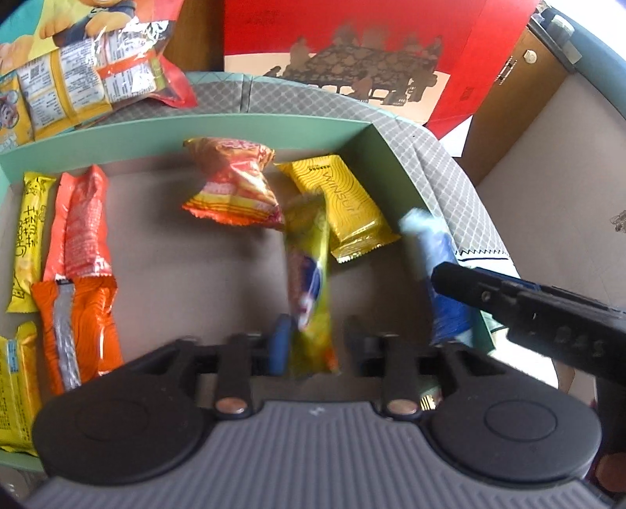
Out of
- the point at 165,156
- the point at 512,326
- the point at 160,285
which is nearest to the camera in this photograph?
the point at 512,326

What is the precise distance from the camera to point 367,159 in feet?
0.924

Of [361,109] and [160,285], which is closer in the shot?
[160,285]

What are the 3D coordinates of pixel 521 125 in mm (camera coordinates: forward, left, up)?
(846, -802, 495)

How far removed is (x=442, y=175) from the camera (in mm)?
360

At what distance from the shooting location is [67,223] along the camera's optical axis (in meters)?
0.168

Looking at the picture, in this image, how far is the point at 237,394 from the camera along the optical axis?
0.212ft

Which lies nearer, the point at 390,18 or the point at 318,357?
the point at 318,357

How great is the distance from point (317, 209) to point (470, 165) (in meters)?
1.133

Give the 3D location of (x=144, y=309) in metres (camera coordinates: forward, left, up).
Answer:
(0.172, 0.116, -0.038)

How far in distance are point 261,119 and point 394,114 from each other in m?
0.283

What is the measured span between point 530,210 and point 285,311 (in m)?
1.199

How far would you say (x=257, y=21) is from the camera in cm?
26.1

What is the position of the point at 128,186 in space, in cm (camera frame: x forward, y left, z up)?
(21.3, 16.4, 5.7)

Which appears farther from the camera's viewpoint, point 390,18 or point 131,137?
point 390,18

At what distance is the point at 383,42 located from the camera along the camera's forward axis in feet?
1.048

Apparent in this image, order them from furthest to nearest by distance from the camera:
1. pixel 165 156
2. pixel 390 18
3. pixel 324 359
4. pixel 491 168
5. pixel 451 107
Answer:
pixel 491 168
pixel 451 107
pixel 390 18
pixel 165 156
pixel 324 359

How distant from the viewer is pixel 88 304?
5.46 inches

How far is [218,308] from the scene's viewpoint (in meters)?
0.190

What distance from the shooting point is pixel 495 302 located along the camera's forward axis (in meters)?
0.100

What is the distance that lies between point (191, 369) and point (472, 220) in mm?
352

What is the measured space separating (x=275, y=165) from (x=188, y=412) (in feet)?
0.787

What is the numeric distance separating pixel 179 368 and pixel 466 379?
8.1cm
